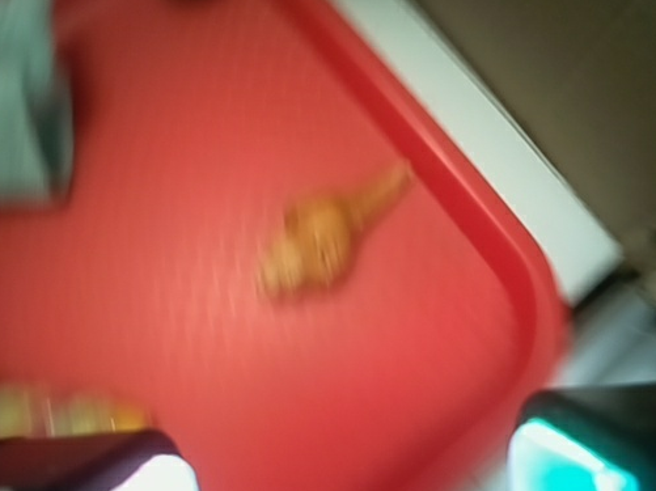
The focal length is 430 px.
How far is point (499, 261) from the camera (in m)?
0.200
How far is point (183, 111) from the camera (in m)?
0.204
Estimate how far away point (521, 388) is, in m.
0.188
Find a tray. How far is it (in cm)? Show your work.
Pixel: (329, 415)
Opposite edges: (96, 387), (414, 101)
Apparent size = √((414 - 96)² + (387 - 101)²) = 428 px
Real size ≈ 19.4 cm
Depth = focal length · real size / apparent size = 430 · 19.4 / 428 = 19.5 cm
